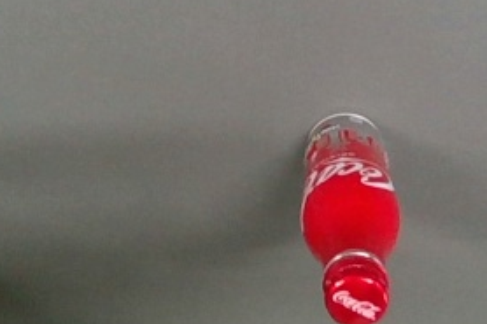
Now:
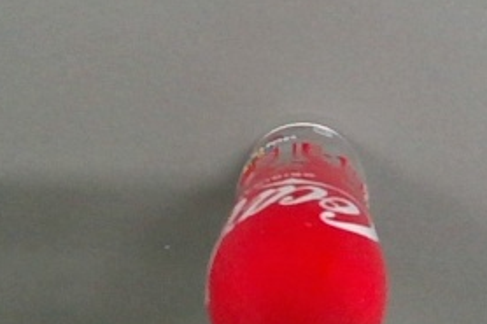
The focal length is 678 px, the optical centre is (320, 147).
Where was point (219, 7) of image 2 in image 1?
[283, 43]
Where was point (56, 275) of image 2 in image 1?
[186, 222]
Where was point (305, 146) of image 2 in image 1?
[346, 132]
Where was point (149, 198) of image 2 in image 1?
[244, 168]
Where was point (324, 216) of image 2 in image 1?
[363, 180]
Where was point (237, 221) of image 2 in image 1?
[314, 185]
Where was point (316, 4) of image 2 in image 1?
[345, 36]
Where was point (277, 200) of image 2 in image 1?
[336, 172]
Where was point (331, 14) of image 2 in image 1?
[356, 42]
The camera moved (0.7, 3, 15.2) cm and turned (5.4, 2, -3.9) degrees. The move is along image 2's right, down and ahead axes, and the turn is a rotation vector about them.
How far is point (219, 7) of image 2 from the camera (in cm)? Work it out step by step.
Same point in image 1: (283, 43)
Lens distortion: small
With the camera's turn undone = (283, 43) rotated by (-5.4, -2, 3.9) degrees = (265, 104)
Disparity in y = 104 - 7 = 97 px
Pixels from centre = 104 - 147 = -43 px
Depth = (focal length * move down - pixels from centre * move ahead) / disparity = (678 * 3 - (-43) * 15.2) / 97 = (2034 - (-653.6)) / 97 = 2687.6 / 97 = 27.7 cm
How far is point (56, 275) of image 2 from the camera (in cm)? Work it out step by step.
Same point in image 1: (186, 222)
Lens distortion: small
With the camera's turn undone = (186, 222) rotated by (-5.4, -2, 3.9) degrees = (152, 278)
Disparity in x = 152 - 56 = 96 px
Pixels from centre = 152 - 320 = -168 px
Depth = (focal length * move right - pixels from centre * move ahead) / disparity = (678 * 0.7 - (-168) * 15.2) / 96 = (474.6 - (-2553.6)) / 96 = 3028.2 / 96 = 31.5 cm
